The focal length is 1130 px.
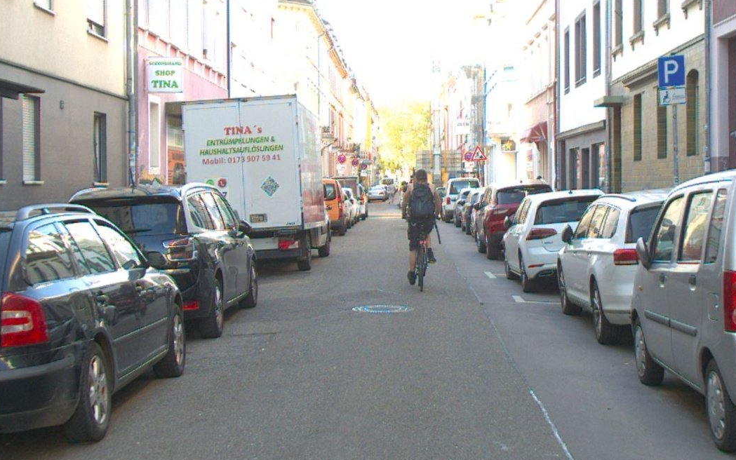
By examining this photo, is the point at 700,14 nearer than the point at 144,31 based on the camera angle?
Yes

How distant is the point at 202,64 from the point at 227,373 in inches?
1019

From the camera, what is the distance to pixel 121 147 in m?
24.8

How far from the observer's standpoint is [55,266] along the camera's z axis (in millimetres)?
6708

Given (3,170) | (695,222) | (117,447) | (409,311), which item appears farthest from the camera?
(3,170)

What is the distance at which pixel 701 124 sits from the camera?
21639 millimetres

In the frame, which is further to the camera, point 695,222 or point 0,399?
point 695,222

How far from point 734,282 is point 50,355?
3926 mm

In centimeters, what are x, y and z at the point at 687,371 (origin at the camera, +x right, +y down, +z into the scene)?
(222, 94, 783)

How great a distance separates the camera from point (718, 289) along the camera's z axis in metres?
6.84

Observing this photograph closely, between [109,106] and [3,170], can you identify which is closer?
[3,170]

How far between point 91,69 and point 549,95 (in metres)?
25.4

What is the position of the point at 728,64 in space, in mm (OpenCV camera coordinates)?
(6561, -2876, 20252)

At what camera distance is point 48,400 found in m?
6.44

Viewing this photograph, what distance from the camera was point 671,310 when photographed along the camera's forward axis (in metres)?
8.08

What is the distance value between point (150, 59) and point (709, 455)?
72.0 ft

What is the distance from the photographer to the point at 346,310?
13.9 m

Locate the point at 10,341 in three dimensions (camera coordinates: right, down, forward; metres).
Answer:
(-1.97, 0.59, 6.38)

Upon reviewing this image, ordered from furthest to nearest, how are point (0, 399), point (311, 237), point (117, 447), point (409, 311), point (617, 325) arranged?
point (311, 237)
point (409, 311)
point (617, 325)
point (117, 447)
point (0, 399)

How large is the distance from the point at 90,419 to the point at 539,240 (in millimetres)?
10939

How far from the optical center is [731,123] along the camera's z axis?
2035 centimetres

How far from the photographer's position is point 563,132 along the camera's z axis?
39.9m

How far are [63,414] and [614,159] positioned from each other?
2578 cm
